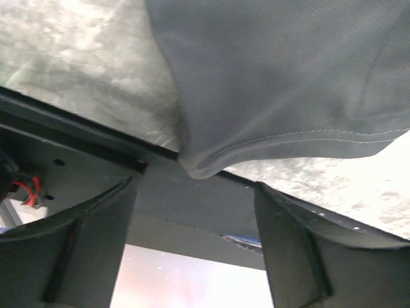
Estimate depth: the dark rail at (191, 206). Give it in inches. 7.9 in.
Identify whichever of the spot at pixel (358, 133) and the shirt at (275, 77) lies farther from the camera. The spot at pixel (358, 133).
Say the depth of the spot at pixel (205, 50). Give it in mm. 116 mm.
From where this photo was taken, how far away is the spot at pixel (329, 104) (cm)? 14.0 cm.
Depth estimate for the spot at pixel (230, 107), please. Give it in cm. 13.9 cm.
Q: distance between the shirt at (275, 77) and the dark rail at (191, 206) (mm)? 118 mm.
